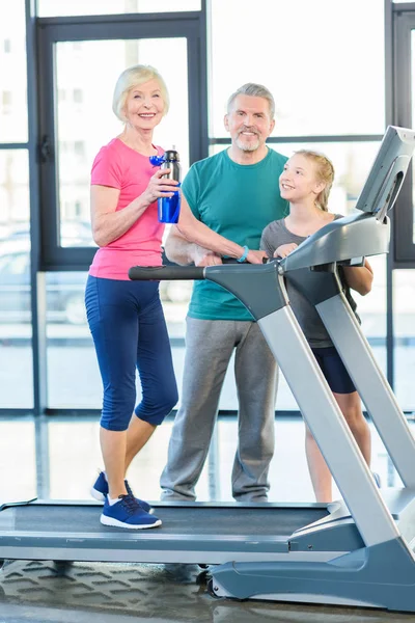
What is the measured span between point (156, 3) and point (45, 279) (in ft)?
5.50

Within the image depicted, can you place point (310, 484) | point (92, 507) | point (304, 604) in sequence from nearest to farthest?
point (304, 604) → point (92, 507) → point (310, 484)

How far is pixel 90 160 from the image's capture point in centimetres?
877

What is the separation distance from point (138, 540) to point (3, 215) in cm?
476

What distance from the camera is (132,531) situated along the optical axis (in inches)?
181

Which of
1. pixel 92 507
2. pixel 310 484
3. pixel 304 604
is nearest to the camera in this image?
pixel 304 604

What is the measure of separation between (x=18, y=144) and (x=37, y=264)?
0.68 metres

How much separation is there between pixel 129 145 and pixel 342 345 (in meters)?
0.89

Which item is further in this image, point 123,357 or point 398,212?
point 398,212

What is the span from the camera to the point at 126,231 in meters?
4.68

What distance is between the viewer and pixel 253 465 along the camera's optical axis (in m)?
5.39

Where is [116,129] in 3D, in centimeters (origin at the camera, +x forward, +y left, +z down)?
(879, 51, -102)

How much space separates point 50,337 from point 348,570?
508cm

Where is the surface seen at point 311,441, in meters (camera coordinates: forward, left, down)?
(5.15, -0.34, 0.43)

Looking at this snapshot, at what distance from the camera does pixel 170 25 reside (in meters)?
8.50

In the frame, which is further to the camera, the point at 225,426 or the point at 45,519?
the point at 225,426

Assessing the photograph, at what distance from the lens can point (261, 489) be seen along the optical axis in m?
5.38

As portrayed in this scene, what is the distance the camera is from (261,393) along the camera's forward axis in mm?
5346

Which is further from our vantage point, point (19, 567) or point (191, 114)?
point (191, 114)

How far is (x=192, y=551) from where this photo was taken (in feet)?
14.2

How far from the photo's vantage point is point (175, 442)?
542 centimetres

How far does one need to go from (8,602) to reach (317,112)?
4743 mm

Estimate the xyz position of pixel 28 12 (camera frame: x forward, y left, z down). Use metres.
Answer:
(8.55, 0.98, -1.63)
